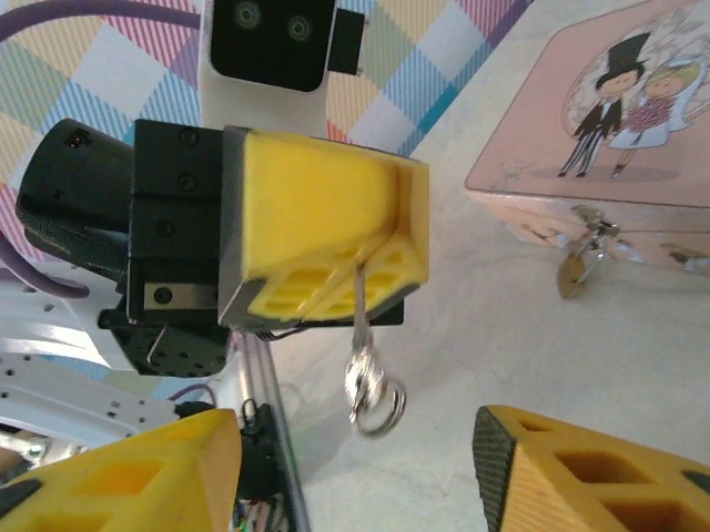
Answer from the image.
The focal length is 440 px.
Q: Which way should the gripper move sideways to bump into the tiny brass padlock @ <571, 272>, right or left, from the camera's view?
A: right
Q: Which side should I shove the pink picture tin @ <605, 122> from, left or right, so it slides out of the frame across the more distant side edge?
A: right
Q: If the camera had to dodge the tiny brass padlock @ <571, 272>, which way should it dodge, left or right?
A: left
